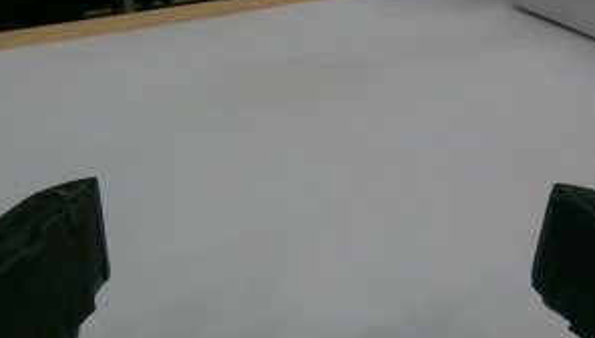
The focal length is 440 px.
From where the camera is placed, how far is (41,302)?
0.065 meters

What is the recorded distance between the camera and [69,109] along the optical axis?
28.4 cm

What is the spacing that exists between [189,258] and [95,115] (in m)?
0.141

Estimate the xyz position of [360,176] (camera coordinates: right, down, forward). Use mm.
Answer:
(35, 4, 246)

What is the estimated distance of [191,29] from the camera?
393 millimetres

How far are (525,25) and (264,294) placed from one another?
393 millimetres

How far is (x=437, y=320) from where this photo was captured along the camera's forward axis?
0.178 m

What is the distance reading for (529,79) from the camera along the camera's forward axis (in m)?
0.346

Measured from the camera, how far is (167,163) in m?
0.246

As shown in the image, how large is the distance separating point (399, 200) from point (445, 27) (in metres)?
0.255

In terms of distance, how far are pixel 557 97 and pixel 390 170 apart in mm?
164

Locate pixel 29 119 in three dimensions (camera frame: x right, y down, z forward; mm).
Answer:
(-172, -32, 272)

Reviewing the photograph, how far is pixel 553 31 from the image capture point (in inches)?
16.66

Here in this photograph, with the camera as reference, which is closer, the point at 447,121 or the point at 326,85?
the point at 447,121

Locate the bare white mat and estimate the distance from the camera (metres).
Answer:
[286, 190], 0.234 metres

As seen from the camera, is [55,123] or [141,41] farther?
[141,41]

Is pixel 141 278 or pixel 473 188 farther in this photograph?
pixel 473 188

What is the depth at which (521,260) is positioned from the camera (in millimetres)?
206
